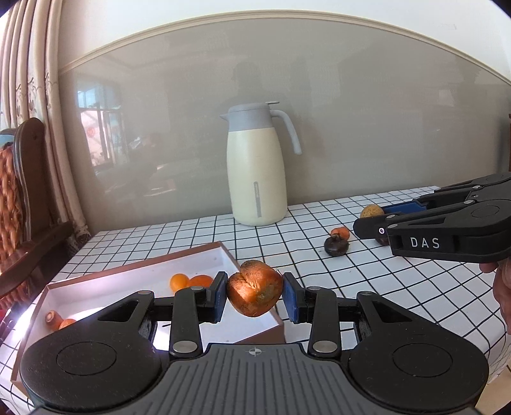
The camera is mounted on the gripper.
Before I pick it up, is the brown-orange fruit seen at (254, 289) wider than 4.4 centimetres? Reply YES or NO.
NO
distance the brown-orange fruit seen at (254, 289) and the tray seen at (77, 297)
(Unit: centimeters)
~36.4 centimetres
